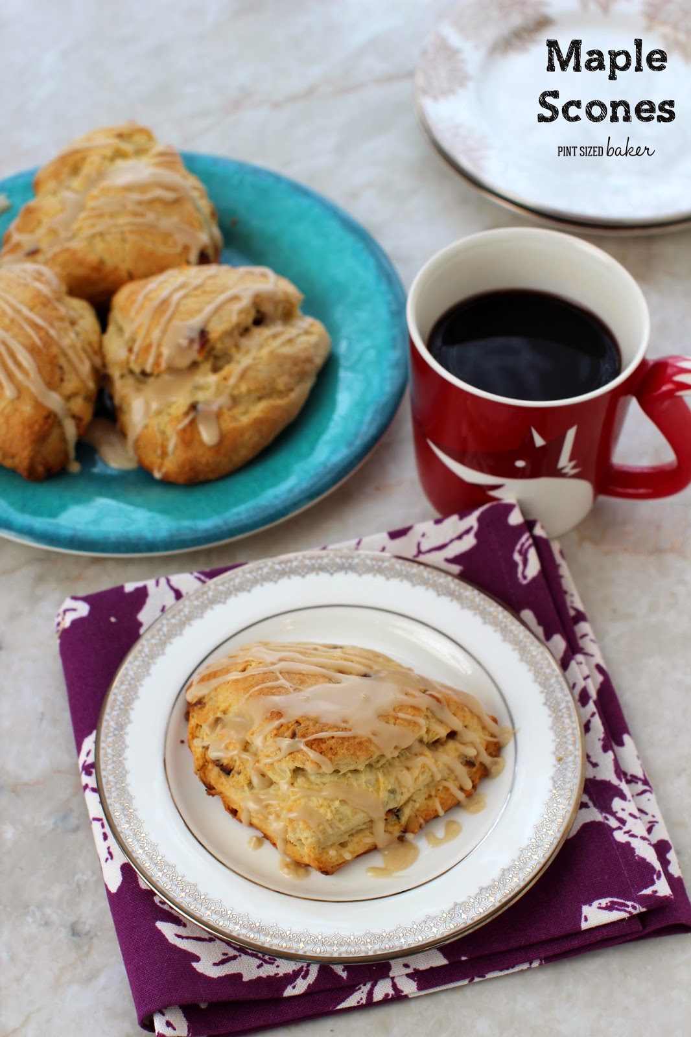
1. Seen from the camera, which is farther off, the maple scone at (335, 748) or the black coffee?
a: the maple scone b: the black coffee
b
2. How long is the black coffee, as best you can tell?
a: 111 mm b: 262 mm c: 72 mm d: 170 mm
c
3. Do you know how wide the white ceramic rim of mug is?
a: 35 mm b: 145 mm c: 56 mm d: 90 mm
d
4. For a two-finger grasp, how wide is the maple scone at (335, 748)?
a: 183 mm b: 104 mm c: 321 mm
b
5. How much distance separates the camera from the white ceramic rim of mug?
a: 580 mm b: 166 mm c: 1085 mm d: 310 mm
a
